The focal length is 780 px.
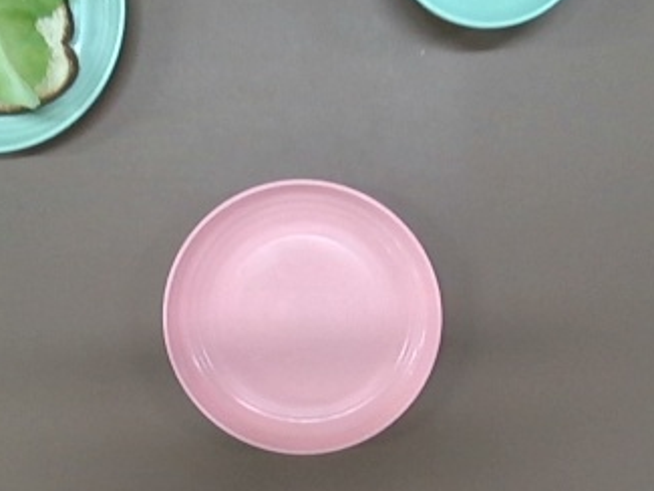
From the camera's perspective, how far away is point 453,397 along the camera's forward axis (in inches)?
22.93

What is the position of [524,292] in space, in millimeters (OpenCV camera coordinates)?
(145, 36, 576)

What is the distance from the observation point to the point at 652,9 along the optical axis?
55.9 centimetres

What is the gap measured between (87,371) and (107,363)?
1.7 cm

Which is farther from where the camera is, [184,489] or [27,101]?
[184,489]

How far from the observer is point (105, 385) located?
1.909 ft

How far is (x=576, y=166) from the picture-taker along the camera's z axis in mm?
568

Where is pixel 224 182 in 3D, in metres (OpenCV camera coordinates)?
(-0.074, -0.045, 0.569)

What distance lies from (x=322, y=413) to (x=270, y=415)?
0.039 meters

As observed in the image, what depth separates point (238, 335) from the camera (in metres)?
0.574

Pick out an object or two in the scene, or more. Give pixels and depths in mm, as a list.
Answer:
- pink plate [302,320]: 574 mm

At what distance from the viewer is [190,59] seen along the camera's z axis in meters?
0.562

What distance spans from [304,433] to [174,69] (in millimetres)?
279

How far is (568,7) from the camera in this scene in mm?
559

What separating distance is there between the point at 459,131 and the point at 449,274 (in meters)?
0.103

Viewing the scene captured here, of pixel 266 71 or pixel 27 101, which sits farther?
pixel 266 71

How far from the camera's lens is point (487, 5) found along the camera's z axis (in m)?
0.542
